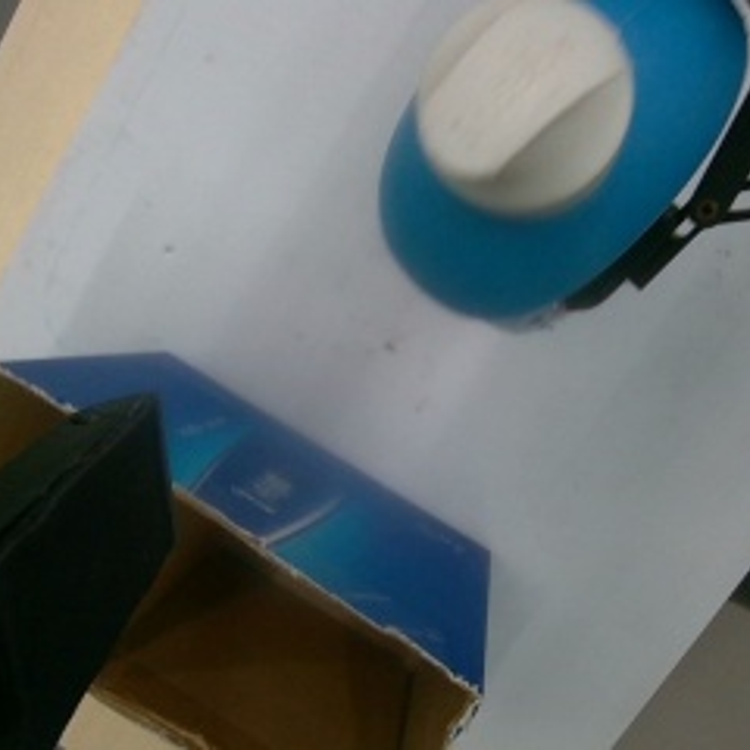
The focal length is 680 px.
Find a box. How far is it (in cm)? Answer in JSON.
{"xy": [304, 642], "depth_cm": 40.5}
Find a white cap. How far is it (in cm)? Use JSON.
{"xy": [526, 98], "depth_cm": 9.4}
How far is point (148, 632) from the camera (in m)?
0.341
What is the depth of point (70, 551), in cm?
7.2
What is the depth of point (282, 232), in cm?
42.4
